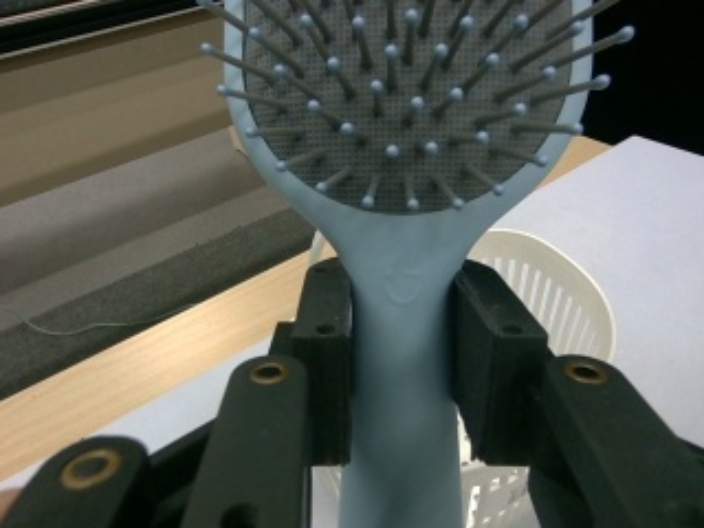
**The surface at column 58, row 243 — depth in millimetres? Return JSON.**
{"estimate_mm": 1840}

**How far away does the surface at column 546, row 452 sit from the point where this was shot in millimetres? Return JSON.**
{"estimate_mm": 72}

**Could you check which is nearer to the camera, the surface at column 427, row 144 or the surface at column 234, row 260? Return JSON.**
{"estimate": "surface at column 427, row 144"}

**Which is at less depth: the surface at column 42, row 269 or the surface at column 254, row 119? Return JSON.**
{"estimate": "surface at column 254, row 119"}

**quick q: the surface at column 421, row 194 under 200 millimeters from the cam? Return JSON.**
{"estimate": true}

